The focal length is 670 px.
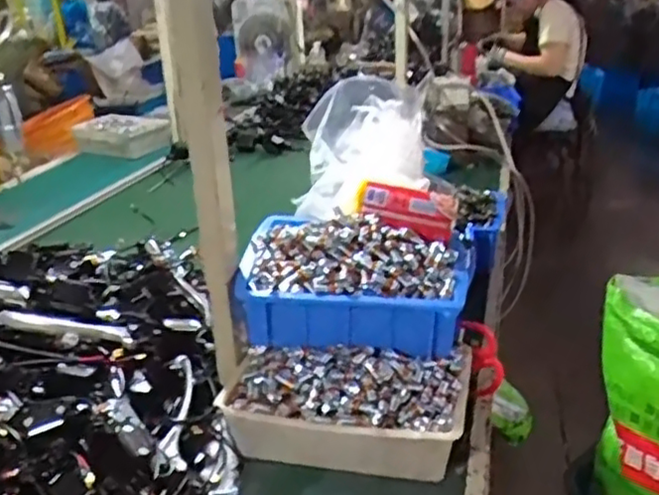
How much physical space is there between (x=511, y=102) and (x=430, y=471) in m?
1.774

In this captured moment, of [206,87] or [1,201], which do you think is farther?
[1,201]

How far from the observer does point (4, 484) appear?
23.74 inches

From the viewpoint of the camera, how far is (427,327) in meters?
0.702

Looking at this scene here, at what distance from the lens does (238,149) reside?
1.960 meters

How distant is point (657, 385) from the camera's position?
90.5 centimetres

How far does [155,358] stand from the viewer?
0.733m

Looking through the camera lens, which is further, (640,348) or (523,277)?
(523,277)

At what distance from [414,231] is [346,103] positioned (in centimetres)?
27.4

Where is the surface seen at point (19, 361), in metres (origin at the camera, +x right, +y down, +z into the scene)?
(-0.334, 0.123, 0.726)

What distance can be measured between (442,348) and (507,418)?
3.497 ft

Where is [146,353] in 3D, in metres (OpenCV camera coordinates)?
(-0.198, 0.114, 0.728)

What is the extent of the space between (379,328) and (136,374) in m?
0.262

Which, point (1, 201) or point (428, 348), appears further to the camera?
point (1, 201)

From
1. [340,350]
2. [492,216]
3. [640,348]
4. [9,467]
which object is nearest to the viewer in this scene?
[9,467]

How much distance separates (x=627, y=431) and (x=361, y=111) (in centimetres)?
58.1

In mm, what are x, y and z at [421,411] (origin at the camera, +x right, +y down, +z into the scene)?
(90, 159, 657)

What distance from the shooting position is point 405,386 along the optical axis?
67.4cm

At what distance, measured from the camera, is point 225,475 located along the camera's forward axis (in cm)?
69.3

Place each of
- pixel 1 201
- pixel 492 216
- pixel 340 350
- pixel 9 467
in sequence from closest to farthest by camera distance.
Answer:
1. pixel 9 467
2. pixel 340 350
3. pixel 492 216
4. pixel 1 201

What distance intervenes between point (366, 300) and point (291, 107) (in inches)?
71.13

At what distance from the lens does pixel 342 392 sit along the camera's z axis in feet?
2.202

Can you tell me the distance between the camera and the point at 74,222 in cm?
142.4
